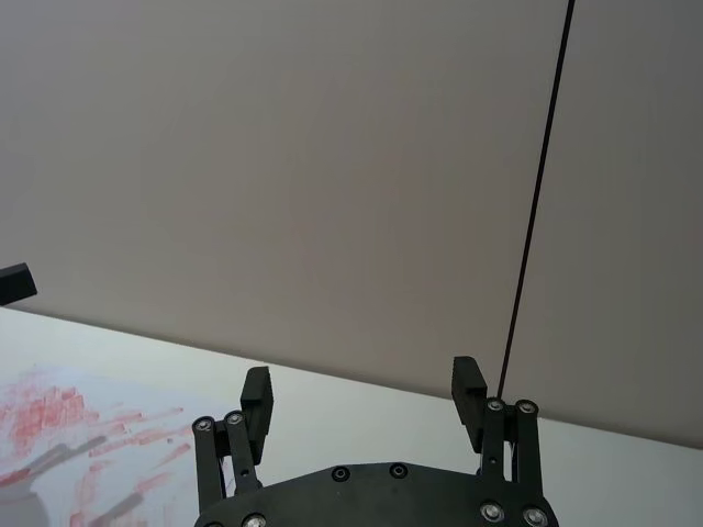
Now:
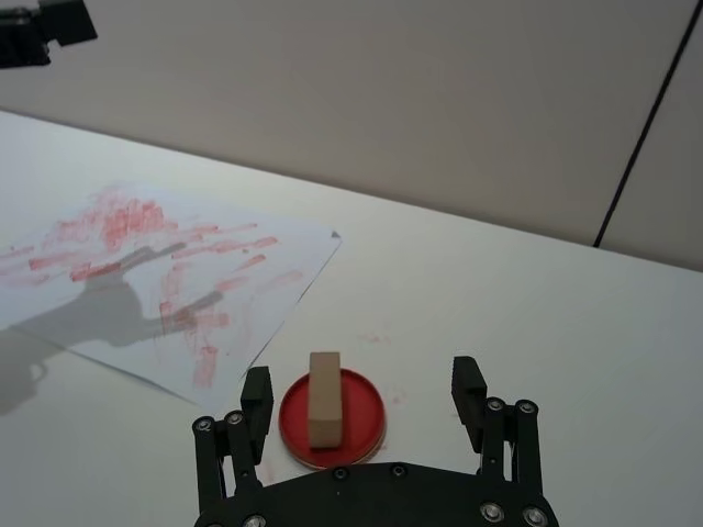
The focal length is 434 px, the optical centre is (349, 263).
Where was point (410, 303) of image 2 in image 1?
hidden
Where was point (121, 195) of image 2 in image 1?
[39, 384]
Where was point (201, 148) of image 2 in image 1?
[129, 325]
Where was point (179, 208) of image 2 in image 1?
[102, 394]
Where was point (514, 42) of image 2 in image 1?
[404, 247]
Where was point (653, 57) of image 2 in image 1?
[508, 262]
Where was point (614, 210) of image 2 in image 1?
[507, 375]
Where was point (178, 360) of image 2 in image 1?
out of view
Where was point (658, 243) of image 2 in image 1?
[548, 402]
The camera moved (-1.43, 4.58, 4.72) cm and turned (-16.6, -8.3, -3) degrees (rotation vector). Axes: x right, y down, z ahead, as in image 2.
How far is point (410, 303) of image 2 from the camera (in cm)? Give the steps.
Match in image 1: hidden, so can't triangulate
Depth by eye ≈ 35.6 cm
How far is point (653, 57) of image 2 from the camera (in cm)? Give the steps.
Match in image 1: (508, 262)
Lens distortion: small
Without the rotation = (508, 262) rotated by (16.6, 8.3, 3) degrees = (596, 139)
Disparity in y = 139 - 57 = 82 px
Pixels from centre = 139 - 263 = -124 px
Depth = (focal length × move down - pixels from centre × move ahead) / disparity = (434 × 4.58 - (-124) × 4.72) / 82 = (1987.72 - (-585.28)) / 82 = 2573 / 82 = 31.4 cm
